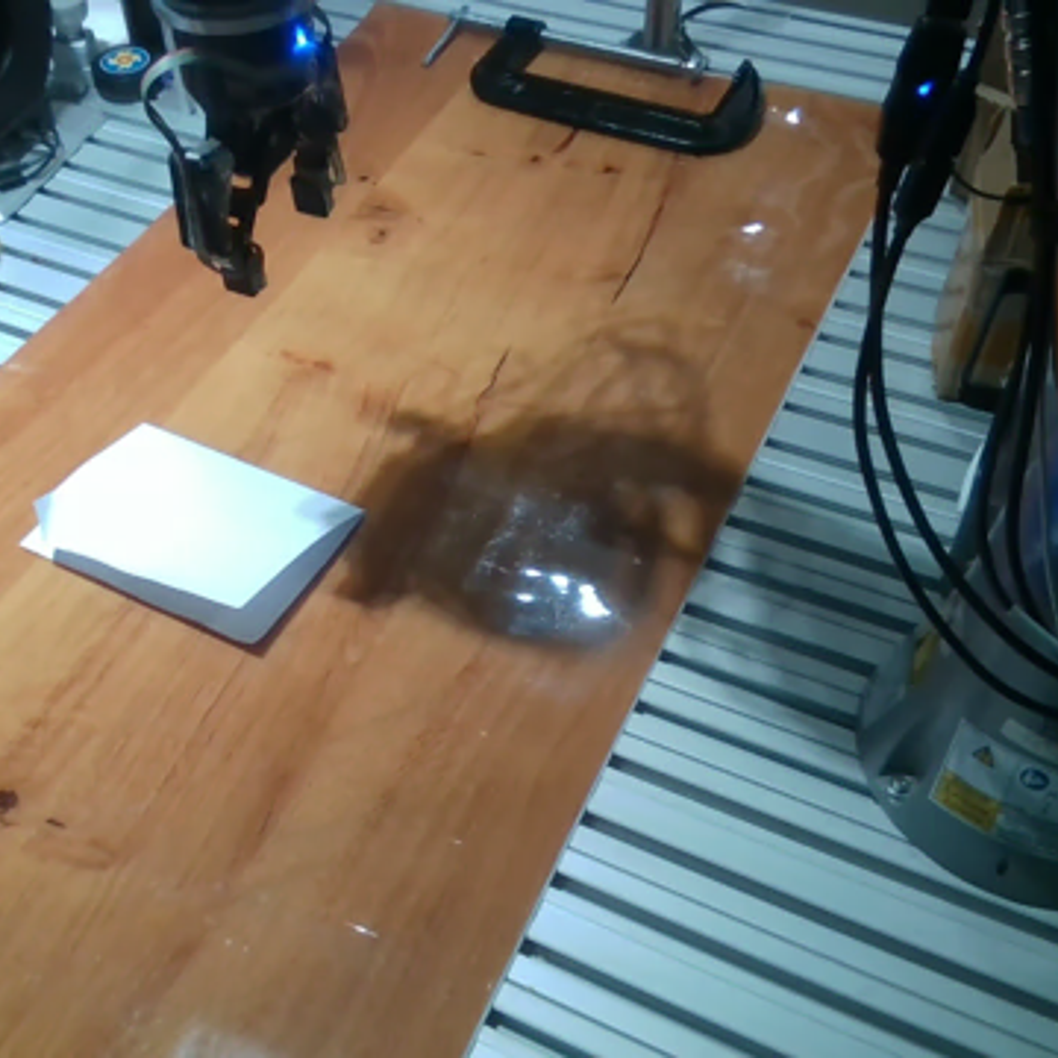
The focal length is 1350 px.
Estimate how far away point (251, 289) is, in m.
0.807
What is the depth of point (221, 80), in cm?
71.7
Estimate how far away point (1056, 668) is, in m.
0.667
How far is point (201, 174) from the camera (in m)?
0.728
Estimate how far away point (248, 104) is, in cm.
72.6
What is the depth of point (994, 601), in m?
0.691
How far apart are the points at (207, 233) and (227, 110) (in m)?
0.071
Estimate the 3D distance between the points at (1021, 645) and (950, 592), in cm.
5.6
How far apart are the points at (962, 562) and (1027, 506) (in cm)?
4.7
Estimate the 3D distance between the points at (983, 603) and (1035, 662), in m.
0.040
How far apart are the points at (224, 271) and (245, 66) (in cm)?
12.8
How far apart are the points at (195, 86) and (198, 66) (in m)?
0.014
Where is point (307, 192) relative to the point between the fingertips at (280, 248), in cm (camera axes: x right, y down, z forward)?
1.5, -3.9, 1.7
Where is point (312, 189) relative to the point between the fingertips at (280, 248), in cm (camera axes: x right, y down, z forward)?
1.9, -4.0, 1.3
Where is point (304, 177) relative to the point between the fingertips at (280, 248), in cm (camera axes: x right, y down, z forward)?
1.4, -4.6, 0.9
